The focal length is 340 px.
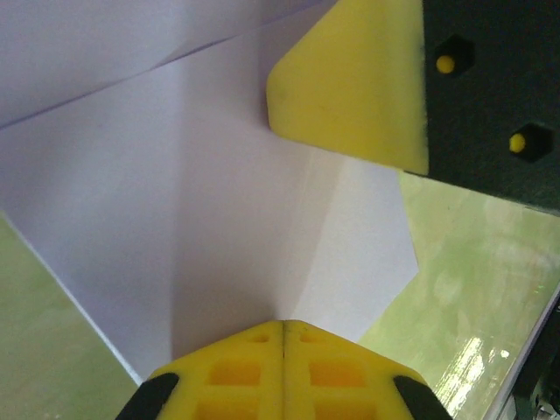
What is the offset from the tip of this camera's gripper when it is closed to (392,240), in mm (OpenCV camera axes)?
(39, -19, 28)

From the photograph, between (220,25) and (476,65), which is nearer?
(476,65)

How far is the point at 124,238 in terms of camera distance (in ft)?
0.221

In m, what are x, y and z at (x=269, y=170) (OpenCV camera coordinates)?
(-0.003, -0.010, 0.087)

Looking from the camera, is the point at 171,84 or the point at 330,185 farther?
the point at 330,185

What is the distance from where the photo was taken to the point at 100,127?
62mm

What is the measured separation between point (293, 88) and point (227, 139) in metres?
0.018

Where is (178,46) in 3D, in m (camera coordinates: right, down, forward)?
(-0.021, -0.033, 0.069)

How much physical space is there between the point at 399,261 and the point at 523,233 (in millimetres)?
129

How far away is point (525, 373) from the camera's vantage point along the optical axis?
0.238m

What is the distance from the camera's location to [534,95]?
0.050 meters

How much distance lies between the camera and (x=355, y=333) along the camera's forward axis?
0.384ft

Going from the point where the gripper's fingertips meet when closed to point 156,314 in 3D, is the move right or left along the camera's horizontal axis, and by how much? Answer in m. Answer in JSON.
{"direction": "left", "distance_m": 0.028}

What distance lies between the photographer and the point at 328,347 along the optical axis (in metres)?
0.074

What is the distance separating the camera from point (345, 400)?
0.189 feet

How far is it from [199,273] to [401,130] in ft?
0.171

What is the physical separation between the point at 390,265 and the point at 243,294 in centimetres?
6.2

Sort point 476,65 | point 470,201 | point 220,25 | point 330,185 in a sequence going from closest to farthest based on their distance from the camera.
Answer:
1. point 476,65
2. point 220,25
3. point 330,185
4. point 470,201

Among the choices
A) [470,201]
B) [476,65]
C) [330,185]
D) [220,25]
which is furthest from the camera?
[470,201]

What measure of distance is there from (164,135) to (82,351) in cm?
4.5

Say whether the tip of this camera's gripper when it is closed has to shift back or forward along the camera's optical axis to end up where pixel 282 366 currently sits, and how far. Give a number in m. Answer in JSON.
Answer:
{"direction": "back", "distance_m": 0.028}

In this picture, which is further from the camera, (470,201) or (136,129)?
(470,201)

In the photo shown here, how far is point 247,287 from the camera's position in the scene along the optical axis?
0.285 ft

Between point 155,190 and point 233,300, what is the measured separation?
33 mm

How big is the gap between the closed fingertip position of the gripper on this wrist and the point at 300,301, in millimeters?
7

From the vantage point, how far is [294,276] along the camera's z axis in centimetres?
9.6

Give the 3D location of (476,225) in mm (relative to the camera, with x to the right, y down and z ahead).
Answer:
(94, 7, 164)
